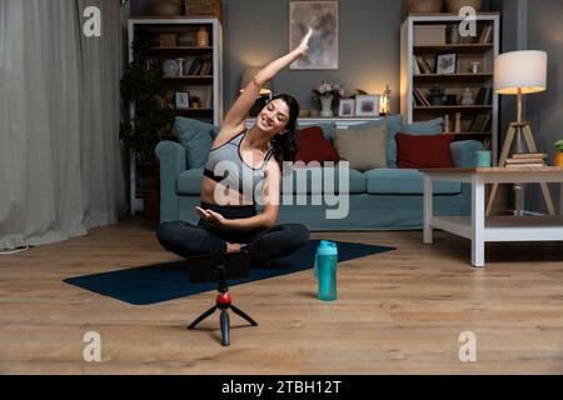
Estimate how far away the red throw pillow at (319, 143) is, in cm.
401.6
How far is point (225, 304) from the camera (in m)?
1.332
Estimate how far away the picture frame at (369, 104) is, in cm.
508.6
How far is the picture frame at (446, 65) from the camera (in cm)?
511.3
